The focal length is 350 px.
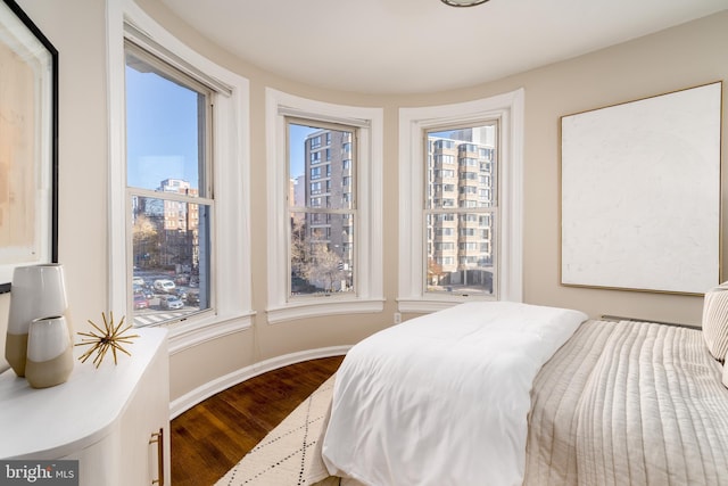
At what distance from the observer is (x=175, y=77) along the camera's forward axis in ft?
7.49

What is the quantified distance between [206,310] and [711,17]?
3.84 m

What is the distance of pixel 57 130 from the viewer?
1.27 metres

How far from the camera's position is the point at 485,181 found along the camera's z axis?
3299mm

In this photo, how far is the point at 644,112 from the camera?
7.95 ft

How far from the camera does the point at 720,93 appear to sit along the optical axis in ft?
7.13

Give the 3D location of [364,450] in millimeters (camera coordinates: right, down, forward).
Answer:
(2, 764, 1305)

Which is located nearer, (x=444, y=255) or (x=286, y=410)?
(x=286, y=410)

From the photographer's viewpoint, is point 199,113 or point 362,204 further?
point 362,204

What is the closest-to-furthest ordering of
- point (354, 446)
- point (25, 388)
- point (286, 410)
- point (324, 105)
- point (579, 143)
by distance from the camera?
point (25, 388) < point (354, 446) < point (286, 410) < point (579, 143) < point (324, 105)

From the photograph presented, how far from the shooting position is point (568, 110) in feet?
9.05

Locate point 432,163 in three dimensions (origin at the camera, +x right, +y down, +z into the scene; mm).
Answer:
(673, -778, 3455)

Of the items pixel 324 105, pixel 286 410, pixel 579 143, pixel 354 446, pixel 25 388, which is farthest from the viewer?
pixel 324 105

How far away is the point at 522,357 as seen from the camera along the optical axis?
1.21 m

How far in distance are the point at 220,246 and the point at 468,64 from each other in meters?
2.38

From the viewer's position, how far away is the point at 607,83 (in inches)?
102

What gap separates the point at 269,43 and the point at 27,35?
1626 millimetres

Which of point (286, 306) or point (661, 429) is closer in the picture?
point (661, 429)

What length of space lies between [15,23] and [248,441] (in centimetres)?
198

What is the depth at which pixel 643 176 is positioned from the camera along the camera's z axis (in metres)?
2.44

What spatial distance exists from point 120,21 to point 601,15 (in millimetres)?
2742

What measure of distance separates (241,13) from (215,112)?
715 millimetres

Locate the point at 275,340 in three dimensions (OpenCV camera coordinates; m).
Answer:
(-0.74, 0.83, 2.98)
